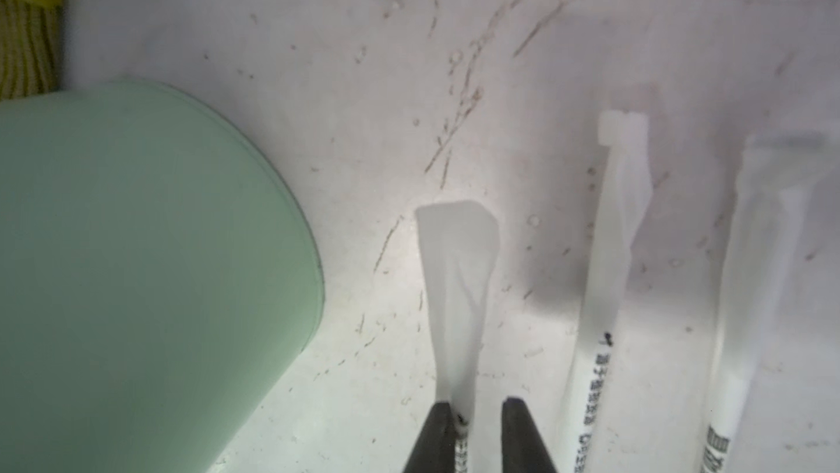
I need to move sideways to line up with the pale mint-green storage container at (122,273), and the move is 2.8 in left.
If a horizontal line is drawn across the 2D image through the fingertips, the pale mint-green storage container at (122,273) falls above it.
